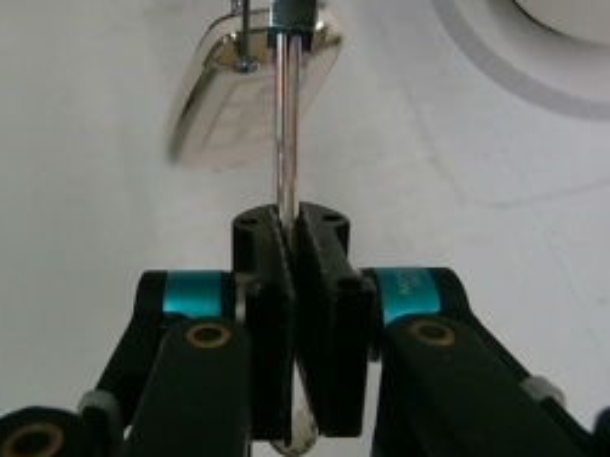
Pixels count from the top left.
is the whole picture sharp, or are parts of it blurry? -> parts of it are blurry, like the pale object near the top, and the image is a bit soft overall.
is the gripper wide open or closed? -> it's closed around a thin metal rod.
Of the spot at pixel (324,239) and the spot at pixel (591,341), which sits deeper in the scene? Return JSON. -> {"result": "spot at pixel (591,341)"}
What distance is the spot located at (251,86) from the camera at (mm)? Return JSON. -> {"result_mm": 141}
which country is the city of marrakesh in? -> marrakesh is in morocco.
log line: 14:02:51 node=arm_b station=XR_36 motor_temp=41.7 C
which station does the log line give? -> the log line gives the station as XR_36.
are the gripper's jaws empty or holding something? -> holding something
